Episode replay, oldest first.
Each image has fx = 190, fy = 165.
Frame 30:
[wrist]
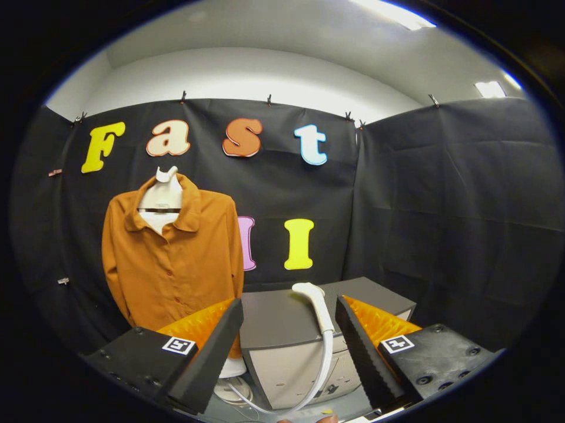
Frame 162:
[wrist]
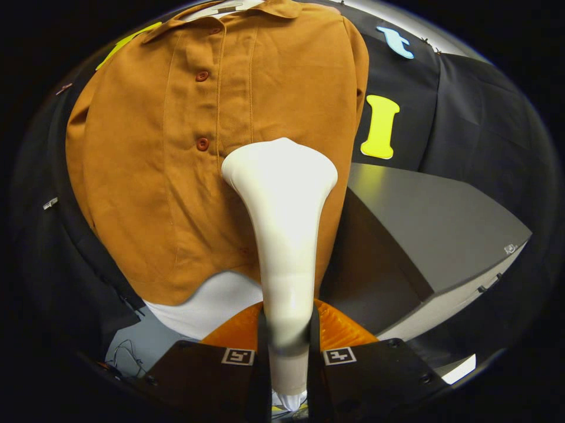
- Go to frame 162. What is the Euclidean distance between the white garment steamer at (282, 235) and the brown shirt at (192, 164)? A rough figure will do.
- ~148 mm
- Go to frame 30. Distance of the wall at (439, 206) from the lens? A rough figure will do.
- ~653 mm
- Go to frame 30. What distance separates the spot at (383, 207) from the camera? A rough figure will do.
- ~982 mm
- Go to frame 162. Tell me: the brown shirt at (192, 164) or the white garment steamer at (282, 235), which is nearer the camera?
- the white garment steamer
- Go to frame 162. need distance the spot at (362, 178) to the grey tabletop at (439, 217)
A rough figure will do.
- ~132 mm
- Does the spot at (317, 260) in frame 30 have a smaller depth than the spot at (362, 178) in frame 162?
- no
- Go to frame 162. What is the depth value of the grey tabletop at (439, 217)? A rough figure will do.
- ~168 mm
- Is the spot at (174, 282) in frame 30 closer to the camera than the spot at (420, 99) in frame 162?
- yes
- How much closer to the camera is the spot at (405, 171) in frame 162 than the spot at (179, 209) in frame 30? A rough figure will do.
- 126 mm
